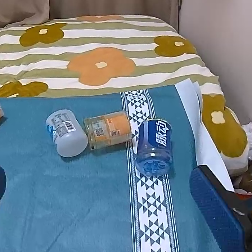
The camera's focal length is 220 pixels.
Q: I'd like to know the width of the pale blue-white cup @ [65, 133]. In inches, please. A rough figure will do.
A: I'd put it at 2 inches.
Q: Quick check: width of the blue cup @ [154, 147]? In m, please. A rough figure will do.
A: Probably around 0.06 meters.
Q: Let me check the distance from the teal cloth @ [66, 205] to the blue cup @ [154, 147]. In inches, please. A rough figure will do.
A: 7 inches or so.
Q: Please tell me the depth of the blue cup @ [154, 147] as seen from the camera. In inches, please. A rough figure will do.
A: The camera is 14 inches from the blue cup @ [154, 147].
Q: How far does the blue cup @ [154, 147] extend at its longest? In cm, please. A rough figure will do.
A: close to 10 centimeters
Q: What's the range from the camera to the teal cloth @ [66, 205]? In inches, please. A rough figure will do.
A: 13 inches.
